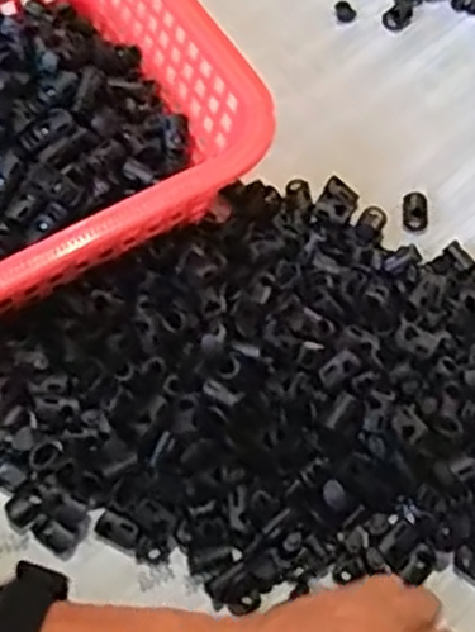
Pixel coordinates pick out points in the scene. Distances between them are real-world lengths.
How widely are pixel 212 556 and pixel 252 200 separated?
0.597 ft

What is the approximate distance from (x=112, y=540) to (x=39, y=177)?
0.17m

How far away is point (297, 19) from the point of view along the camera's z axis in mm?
554

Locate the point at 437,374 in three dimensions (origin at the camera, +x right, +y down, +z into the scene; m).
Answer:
(0.096, 0.027, 0.432)

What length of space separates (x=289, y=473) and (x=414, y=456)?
2.25 inches

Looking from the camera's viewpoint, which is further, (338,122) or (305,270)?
(338,122)

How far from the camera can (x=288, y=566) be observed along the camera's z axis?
412mm

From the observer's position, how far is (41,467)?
41.5 cm

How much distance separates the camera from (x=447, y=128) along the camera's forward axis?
1.726ft

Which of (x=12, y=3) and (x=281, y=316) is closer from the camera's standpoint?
(x=281, y=316)

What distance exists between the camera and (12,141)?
45.1cm

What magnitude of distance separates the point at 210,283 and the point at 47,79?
14.1 cm

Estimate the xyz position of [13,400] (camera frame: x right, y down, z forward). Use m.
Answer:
(-0.105, 0.039, 0.433)

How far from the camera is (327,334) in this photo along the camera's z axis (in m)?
0.43

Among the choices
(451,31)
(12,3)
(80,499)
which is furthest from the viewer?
(451,31)

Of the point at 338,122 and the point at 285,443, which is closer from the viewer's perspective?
the point at 285,443

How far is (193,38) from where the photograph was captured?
44.8 centimetres

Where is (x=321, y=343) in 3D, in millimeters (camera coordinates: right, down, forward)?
(39, 12, 424)

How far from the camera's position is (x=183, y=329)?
0.42 meters

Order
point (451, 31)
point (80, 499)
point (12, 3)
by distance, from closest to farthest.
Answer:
point (80, 499), point (12, 3), point (451, 31)

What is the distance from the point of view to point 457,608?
0.41 m

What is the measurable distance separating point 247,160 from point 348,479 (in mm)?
150

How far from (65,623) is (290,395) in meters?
0.14
